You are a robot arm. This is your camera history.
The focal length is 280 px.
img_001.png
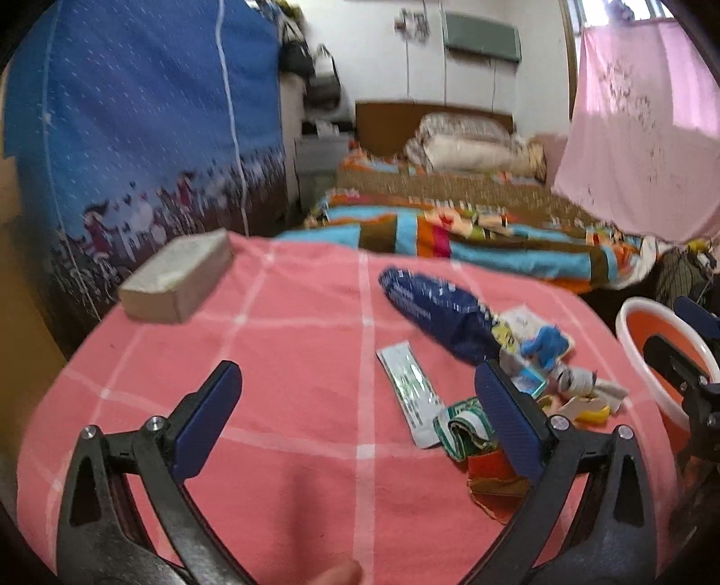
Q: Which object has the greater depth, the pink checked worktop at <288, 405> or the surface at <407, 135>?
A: the surface at <407, 135>
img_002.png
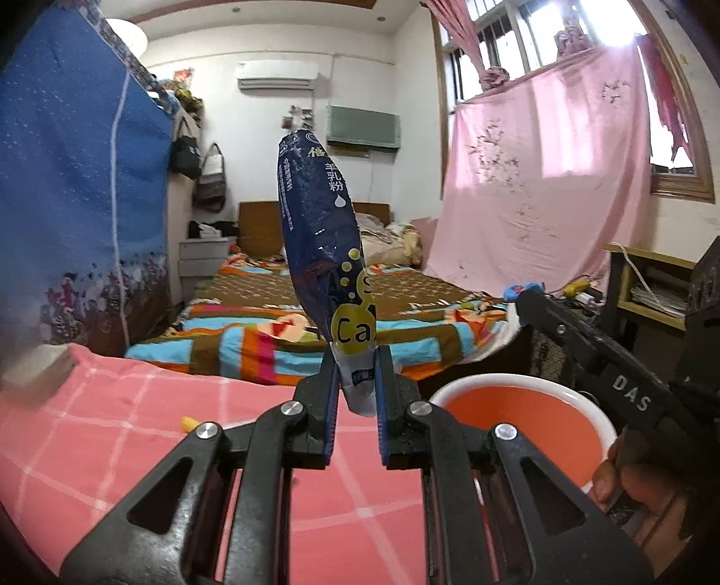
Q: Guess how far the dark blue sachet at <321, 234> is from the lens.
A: 0.11 m
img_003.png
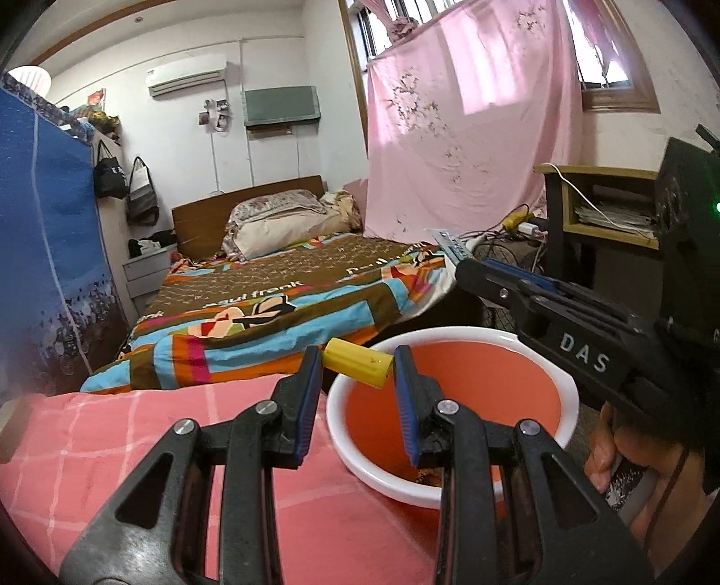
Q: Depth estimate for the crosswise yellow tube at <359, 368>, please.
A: 0.12 m
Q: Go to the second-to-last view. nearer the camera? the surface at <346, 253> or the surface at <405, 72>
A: the surface at <346, 253>
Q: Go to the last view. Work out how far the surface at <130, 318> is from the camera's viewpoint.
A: 1.51 m
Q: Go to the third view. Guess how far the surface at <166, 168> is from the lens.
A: 1.92 m
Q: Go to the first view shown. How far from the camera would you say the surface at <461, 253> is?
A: 0.55 m
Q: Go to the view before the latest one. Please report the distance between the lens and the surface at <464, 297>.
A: 1.20 m
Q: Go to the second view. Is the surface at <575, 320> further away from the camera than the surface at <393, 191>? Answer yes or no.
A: no
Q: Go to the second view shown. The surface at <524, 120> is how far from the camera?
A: 1.03 m
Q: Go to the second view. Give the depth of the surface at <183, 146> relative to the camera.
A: 1.46 m
